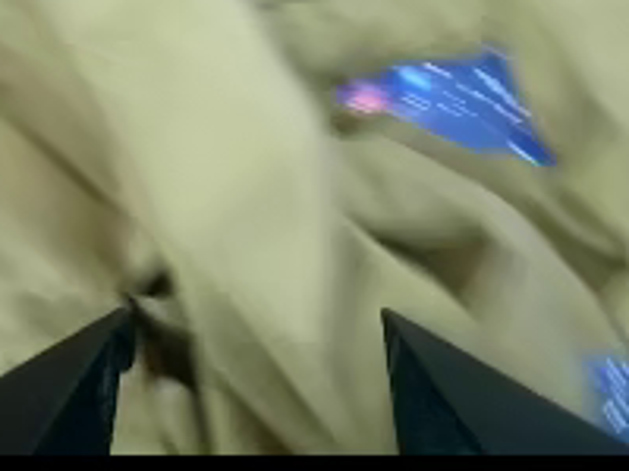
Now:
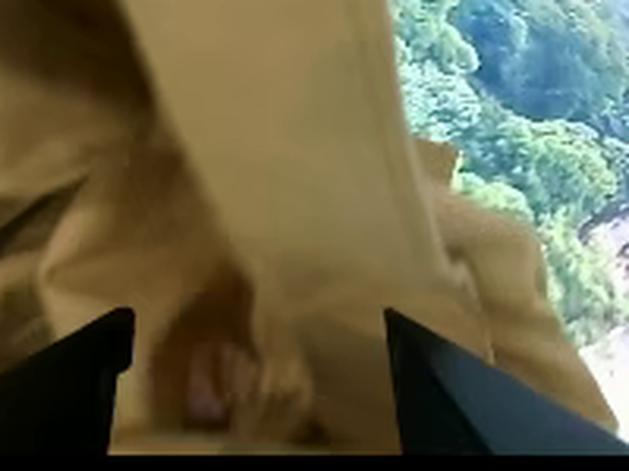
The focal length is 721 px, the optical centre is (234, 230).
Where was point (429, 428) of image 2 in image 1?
on the gripper
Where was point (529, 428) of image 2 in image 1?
on the gripper
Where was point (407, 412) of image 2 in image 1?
on the gripper
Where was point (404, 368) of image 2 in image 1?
on the gripper
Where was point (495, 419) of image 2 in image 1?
on the gripper
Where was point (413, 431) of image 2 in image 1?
on the gripper
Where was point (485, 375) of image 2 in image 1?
on the gripper
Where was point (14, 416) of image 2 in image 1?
on the gripper
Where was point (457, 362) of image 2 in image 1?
on the gripper
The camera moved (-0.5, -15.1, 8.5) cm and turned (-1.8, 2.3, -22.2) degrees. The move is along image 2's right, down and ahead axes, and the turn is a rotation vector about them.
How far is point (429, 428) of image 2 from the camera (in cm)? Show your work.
Match in image 1: it moves with the camera, so can't triangulate
Depth by eye ≈ 13.7 cm
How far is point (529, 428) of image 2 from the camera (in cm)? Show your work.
Match in image 1: it moves with the camera, so can't triangulate
Depth by eye ≈ 10.8 cm
